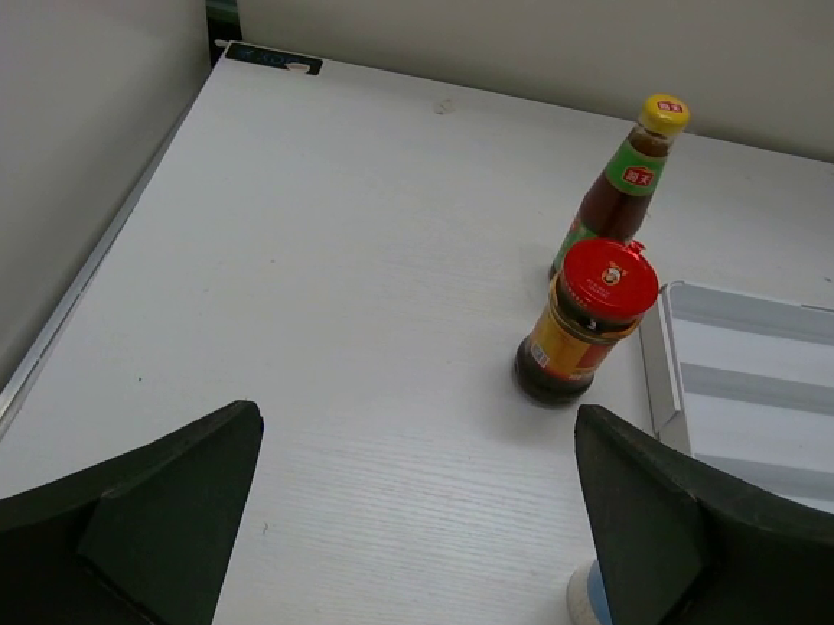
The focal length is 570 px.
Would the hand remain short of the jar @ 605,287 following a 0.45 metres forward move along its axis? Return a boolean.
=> false
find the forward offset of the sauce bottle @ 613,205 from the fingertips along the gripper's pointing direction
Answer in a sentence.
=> Moving straight along its axis, the tool tip reaches the level of the sauce bottle @ 613,205 after 11.4 inches.
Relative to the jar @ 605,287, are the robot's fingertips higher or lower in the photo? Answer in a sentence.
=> In the photo, the robot's fingertips appear lower than the jar @ 605,287.
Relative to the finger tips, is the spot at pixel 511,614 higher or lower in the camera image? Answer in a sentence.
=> In the camera image, the spot at pixel 511,614 appears lower than the finger tips.
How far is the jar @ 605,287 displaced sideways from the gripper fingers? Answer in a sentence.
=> The off-center distance of the jar @ 605,287 from the gripper centerline is 4.5 inches to the right.
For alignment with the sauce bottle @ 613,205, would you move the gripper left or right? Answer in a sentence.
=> Relative to my fingers, the sauce bottle @ 613,205 is on my right.
